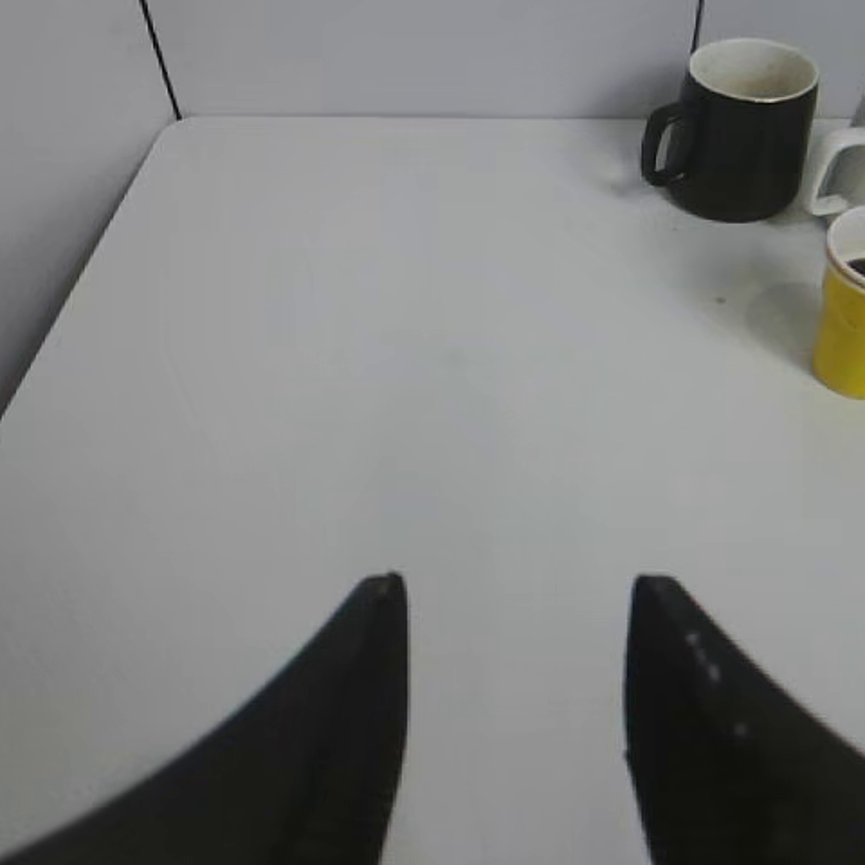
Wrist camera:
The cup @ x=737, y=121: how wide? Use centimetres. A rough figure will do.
10 centimetres.

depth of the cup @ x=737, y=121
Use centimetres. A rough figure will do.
54 centimetres.

